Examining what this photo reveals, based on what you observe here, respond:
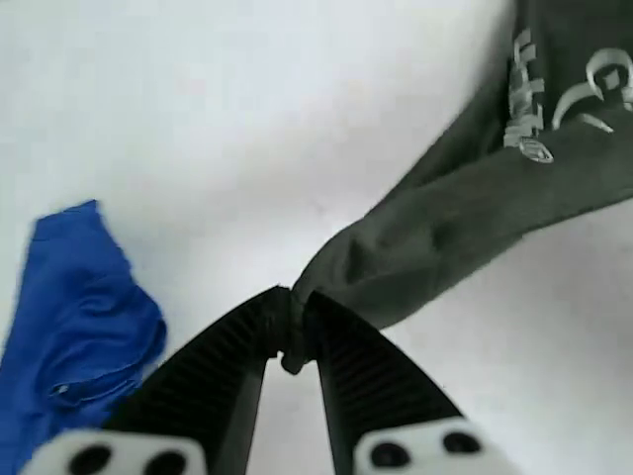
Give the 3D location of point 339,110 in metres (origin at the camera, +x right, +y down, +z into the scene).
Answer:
(0.017, -0.093, 0.328)

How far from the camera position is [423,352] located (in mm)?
302

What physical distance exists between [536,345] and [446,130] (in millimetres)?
151

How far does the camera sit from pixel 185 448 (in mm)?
72

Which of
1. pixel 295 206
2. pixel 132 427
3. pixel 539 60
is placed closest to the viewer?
pixel 132 427

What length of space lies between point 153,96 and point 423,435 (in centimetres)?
37.2

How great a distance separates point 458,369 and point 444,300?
0.05 metres

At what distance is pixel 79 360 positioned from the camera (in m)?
0.34

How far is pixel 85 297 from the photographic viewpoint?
13.12 inches

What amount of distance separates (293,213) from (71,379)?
20.5 centimetres

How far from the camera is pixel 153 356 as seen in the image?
0.35 metres

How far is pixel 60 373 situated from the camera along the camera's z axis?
0.33m

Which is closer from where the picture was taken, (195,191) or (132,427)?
(132,427)

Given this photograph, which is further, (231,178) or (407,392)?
(231,178)

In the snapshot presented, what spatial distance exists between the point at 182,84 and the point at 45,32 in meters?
0.17

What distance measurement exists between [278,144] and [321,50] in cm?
7.6

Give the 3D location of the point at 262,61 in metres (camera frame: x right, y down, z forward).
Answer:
(-0.042, -0.136, 0.349)

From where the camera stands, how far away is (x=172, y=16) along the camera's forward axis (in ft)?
1.23

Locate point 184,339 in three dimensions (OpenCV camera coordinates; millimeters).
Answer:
(-105, 82, 357)

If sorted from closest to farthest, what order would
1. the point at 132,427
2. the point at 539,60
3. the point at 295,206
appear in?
1. the point at 132,427
2. the point at 539,60
3. the point at 295,206

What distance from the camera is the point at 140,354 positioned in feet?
1.12

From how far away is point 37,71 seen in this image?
0.42 metres

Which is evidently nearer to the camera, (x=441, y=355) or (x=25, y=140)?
(x=441, y=355)
